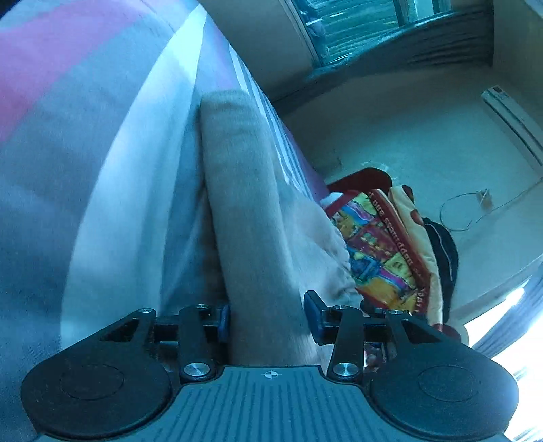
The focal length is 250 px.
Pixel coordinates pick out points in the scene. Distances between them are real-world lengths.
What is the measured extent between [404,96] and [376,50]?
575 mm

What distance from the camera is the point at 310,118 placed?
1990 millimetres

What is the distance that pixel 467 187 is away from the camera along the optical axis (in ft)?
4.276

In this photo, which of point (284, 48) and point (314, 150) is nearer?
point (284, 48)

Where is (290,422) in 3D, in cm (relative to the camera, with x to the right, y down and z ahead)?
(0.5, 4.1, 4.4)

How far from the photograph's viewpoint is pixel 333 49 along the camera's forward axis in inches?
67.43

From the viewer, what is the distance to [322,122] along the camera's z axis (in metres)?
2.059

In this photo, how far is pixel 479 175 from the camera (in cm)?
128.9

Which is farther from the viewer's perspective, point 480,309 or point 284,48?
point 284,48

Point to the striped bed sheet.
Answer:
[102,170]

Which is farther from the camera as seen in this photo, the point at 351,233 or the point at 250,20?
the point at 250,20

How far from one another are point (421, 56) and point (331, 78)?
973 millimetres

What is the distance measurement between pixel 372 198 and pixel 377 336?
1003 mm

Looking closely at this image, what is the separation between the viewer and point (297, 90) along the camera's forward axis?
1.709m

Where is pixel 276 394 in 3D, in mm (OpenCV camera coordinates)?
(2, 39, 53)

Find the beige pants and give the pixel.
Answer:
(244,190)

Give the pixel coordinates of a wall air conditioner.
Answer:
(512, 118)

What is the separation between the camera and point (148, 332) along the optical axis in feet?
0.251

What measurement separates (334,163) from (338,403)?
6.401ft

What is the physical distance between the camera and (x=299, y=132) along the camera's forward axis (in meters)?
2.099
